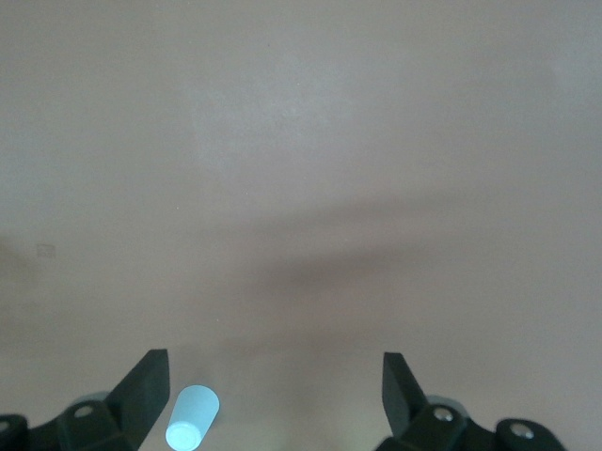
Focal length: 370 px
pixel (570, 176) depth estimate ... 56.1 cm
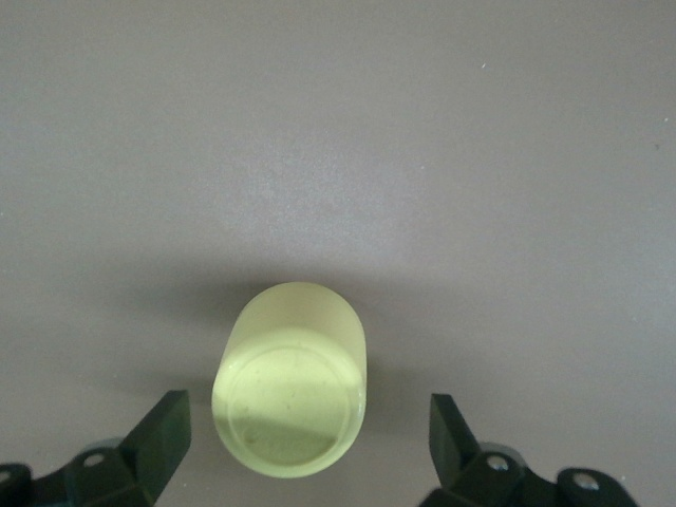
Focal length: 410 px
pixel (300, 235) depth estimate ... 22.8 cm
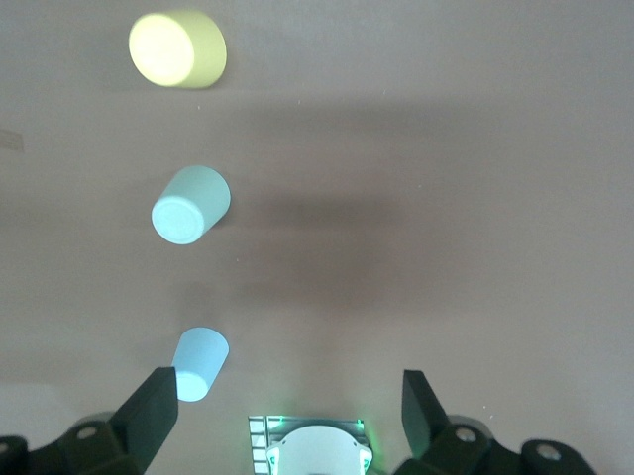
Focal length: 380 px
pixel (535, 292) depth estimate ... 52.9 cm
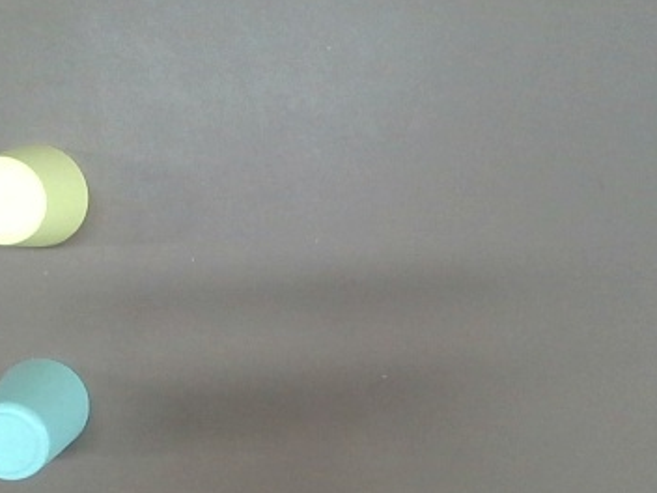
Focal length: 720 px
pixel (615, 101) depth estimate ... 56.2 cm
